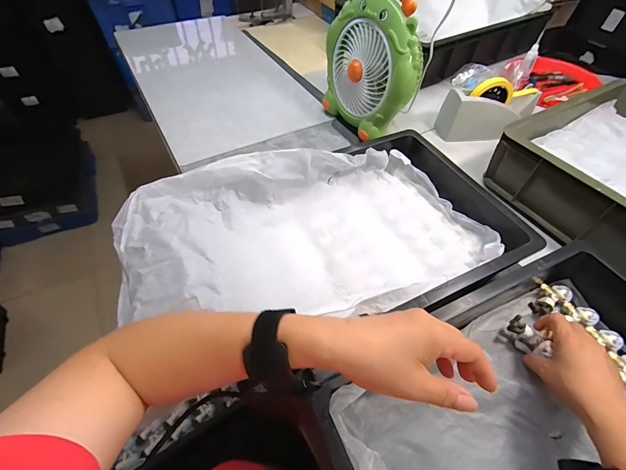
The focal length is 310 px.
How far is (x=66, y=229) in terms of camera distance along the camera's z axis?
1634 millimetres

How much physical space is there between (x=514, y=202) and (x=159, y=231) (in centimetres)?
60.2

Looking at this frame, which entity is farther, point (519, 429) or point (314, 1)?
point (314, 1)

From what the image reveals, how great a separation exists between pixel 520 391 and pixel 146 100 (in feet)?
3.012

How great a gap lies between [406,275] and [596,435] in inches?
9.41

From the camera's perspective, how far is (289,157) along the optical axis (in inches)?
18.26

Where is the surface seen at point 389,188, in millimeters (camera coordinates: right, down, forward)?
(135, -83, 547)

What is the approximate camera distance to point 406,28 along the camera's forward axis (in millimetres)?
512

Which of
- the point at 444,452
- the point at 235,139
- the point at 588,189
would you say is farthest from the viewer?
the point at 235,139

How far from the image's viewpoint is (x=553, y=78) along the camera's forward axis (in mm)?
830

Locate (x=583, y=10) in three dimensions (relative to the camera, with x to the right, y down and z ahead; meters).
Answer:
(1.364, -1.130, 1.550)

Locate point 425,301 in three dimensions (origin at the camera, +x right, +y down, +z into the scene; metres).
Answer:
(0.133, 0.079, 0.363)

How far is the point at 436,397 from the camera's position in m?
0.223

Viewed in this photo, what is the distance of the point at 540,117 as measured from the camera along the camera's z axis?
0.550 m

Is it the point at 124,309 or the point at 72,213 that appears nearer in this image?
the point at 124,309

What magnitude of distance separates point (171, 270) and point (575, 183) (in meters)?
0.609

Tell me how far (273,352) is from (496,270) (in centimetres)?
31.1

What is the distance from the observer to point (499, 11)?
0.903 m

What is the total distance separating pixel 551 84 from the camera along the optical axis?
2.666 ft

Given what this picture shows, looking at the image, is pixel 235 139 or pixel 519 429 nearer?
pixel 519 429

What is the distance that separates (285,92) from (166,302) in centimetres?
61.9

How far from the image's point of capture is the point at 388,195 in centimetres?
53.3

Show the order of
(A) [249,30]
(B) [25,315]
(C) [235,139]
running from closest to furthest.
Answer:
1. (C) [235,139]
2. (A) [249,30]
3. (B) [25,315]
